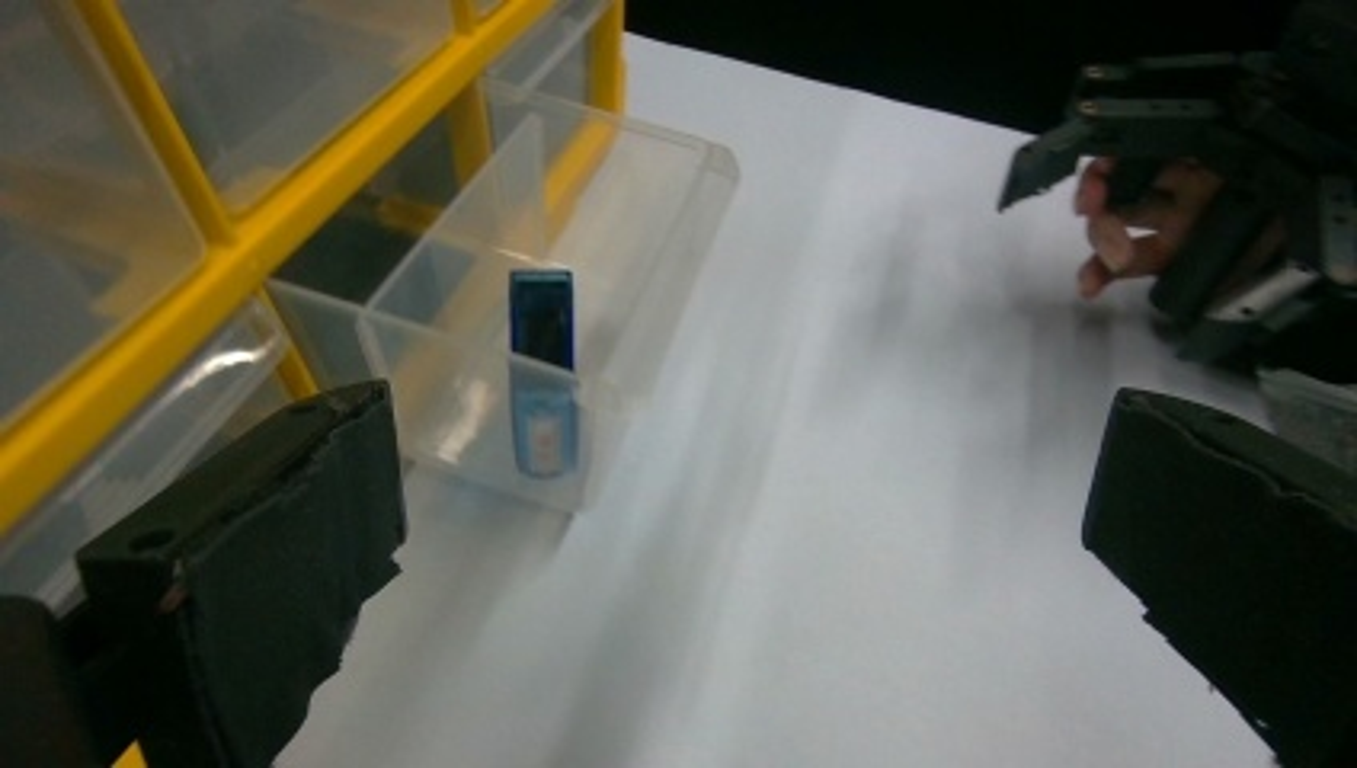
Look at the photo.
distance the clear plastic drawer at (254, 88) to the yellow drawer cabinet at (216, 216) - 3.2 centimetres
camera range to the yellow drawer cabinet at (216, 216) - 16.3 centimetres
